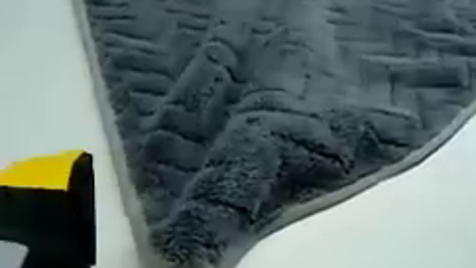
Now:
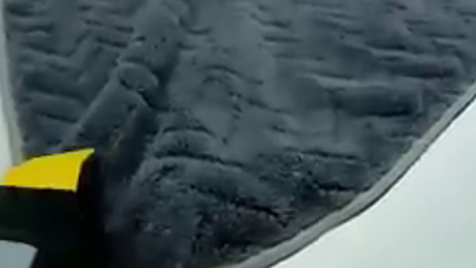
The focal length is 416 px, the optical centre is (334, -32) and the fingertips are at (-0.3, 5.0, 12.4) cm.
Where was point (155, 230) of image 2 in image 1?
[244, 169]
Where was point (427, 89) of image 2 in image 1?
[472, 66]
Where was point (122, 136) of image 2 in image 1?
[211, 102]
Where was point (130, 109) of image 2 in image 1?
[217, 80]
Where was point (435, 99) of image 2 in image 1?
out of view
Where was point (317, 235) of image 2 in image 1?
[373, 183]
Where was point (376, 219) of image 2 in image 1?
[426, 174]
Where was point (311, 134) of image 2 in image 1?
[372, 100]
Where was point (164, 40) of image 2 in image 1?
[243, 24]
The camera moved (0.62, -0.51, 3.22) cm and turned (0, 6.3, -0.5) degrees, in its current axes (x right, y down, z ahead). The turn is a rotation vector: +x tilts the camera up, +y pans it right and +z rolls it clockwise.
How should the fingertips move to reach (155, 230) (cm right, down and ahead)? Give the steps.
In image 1: (244, 169)
Lens distortion: too large to triangulate
Estimated depth ≈ 10.0 cm
Right of the camera ≈ -5.5 cm
Down from the camera ≈ 8.0 cm
Offset = (right, down, depth) − fingertips = (-5.5, 8.0, 10.0) − (-0.3, 5.0, 12.4) = (-5.2, 3.0, -2.4) cm
Would the fingertips close on that exact spot? no
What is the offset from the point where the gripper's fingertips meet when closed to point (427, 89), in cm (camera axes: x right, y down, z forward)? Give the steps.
In image 1: (472, 66)
Lens distortion: noticeable, but triangulation still works here
With the camera's turn undone = (472, 66) rotated by (0, -6.3, 0.5) degrees = (422, 64)
Shift in y = 64 − 89 = -25 px
Pixels from centre = 64 − (-32) = 96 px
Depth = (focal length × move down − pixels from centre × move ahead) ÷ shift = (416 × (-0.51) − 96 × 3.22) ÷ (-25) = (-212.16 − 309.12) ÷ (-25) = -521.28 ÷ (-25) = 20.9 cm
Right of the camera ≈ 4.9 cm
Down from the camera ≈ 6.3 cm
Offset = (right, down, depth) − fingertips = (4.9, 6.3, 20.9) − (-0.3, 5.0, 12.4) = (5.2, 1.3, 8.5) cm
Would the fingertips close on that exact spot? no
